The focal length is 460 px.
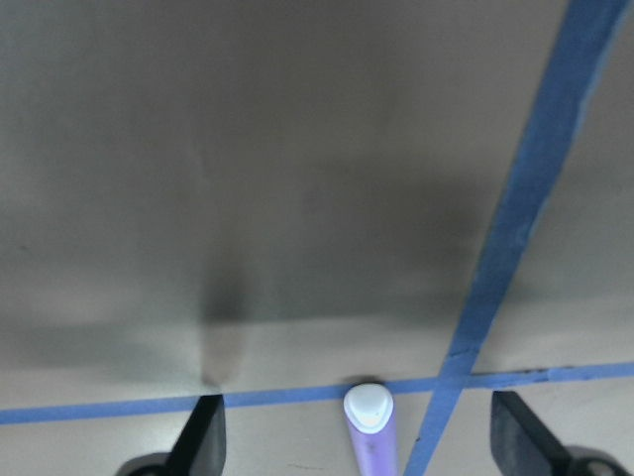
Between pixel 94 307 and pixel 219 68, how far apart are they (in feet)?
0.231

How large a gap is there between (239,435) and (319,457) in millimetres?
41

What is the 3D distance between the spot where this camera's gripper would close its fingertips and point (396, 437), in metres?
0.036

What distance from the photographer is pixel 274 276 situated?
107 mm

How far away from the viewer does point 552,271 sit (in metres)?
0.113

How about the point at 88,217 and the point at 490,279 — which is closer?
the point at 88,217

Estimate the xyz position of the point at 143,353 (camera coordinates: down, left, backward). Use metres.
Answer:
(0.031, 0.049, -0.127)

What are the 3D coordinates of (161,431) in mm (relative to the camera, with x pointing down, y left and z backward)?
(68, 56, -163)

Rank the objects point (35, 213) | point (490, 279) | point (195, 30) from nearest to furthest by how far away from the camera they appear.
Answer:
point (195, 30) → point (35, 213) → point (490, 279)

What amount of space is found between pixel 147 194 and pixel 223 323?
45 mm

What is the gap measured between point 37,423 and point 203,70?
141 millimetres

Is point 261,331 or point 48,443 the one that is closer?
point 261,331

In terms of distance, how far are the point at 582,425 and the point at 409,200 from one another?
154 mm

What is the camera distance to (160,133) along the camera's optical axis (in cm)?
7.8

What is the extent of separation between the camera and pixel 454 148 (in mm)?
84

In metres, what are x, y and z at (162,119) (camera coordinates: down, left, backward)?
(-0.020, 0.026, -0.076)

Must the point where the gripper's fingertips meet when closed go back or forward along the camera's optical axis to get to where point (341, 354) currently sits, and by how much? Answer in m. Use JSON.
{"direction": "back", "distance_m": 0.026}

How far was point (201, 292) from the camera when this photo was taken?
109 millimetres

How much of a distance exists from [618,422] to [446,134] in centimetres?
17.2

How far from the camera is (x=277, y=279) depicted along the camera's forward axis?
10.8 cm

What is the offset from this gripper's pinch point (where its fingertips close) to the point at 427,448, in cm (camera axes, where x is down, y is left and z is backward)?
(3.0, -3.3, -3.2)

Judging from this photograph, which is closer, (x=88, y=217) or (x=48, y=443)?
(x=88, y=217)

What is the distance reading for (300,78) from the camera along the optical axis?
0.073 metres

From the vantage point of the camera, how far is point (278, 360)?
0.440 ft

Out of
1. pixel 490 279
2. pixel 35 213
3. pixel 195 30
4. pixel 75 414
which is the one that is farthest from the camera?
pixel 75 414

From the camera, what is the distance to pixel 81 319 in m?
0.114

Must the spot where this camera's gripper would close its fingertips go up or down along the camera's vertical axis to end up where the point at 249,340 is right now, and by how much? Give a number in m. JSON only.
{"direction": "up", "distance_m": 0.030}
